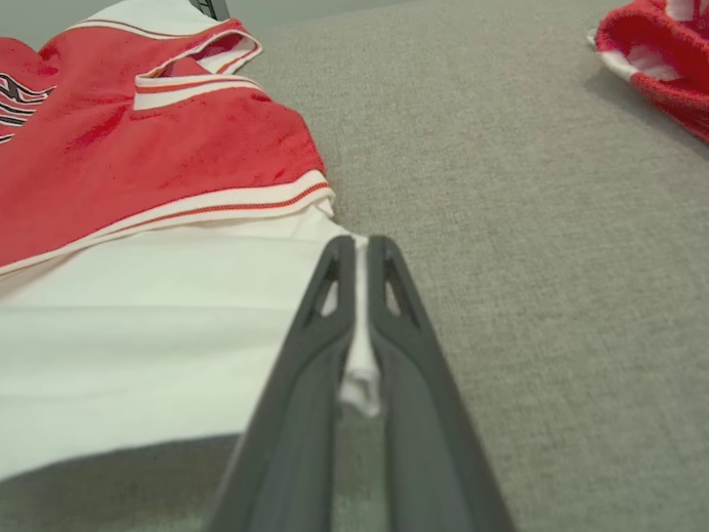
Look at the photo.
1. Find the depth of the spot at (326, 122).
~24.0 cm
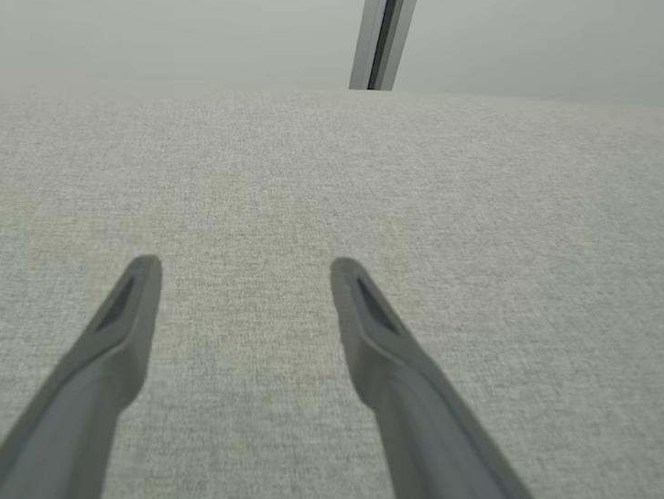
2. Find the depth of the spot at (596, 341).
~19.2 cm
